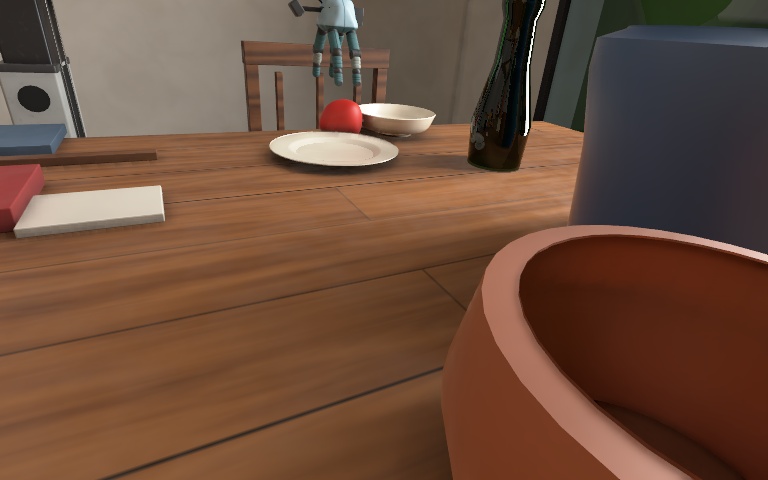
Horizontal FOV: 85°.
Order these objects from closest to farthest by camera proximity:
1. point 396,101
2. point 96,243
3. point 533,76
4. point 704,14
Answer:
point 96,243 < point 704,14 < point 533,76 < point 396,101

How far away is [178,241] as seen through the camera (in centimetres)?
46.2

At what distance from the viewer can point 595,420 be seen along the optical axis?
11.9 cm

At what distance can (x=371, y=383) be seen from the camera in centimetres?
29.8

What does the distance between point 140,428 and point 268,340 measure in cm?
10.1

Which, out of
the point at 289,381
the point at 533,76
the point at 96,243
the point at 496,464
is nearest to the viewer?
the point at 496,464

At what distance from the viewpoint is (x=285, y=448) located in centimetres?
24.8

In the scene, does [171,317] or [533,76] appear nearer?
[171,317]

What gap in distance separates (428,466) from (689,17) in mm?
2872

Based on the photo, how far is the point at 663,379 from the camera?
27.5cm

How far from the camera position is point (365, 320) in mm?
361

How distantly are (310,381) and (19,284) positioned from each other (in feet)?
0.940

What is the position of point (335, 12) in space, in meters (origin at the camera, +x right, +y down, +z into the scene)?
(-0.088, -0.414, 0.770)

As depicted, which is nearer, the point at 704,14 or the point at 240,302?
the point at 240,302

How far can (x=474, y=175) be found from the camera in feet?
2.464

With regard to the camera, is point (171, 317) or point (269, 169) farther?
point (269, 169)

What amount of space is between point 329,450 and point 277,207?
0.372 meters

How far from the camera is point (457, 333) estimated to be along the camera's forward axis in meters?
0.203

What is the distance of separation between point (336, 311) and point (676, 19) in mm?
2818

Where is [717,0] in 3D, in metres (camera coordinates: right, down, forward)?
(1.674, -1.202, 2.124)

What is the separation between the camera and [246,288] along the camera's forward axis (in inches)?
15.40

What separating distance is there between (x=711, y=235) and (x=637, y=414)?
173 millimetres

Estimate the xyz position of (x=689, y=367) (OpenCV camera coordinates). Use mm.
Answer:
(192, 80, 266)
